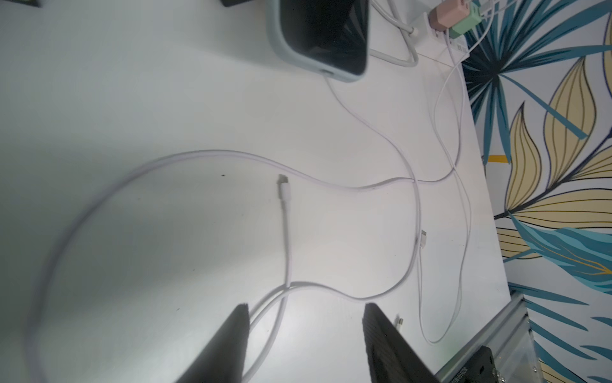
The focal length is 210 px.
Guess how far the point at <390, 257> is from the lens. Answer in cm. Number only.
27.8
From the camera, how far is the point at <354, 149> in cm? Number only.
27.4
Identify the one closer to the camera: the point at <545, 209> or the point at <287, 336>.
point at <287, 336>
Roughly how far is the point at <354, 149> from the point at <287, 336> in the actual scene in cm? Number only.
20.6
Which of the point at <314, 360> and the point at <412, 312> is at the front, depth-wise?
point at <314, 360>
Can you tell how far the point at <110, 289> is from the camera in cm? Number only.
13.9
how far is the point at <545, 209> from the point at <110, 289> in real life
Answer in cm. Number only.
68.7
